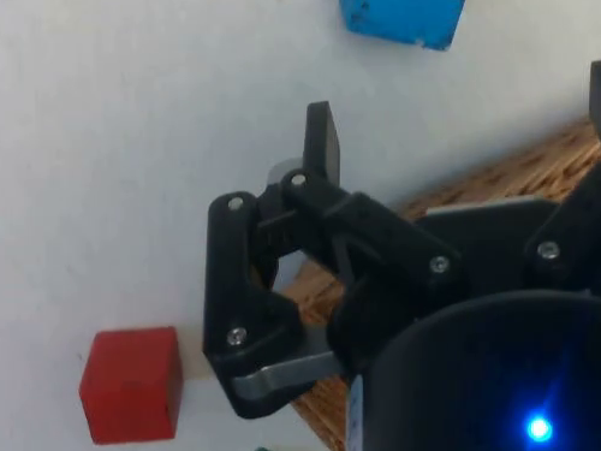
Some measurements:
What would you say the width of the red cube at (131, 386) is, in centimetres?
6.3 centimetres

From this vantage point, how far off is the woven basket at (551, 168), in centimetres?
36.4 centimetres

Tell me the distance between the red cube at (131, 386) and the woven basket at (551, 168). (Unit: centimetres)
26.8 centimetres

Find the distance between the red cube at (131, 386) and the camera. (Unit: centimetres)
42.8 centimetres

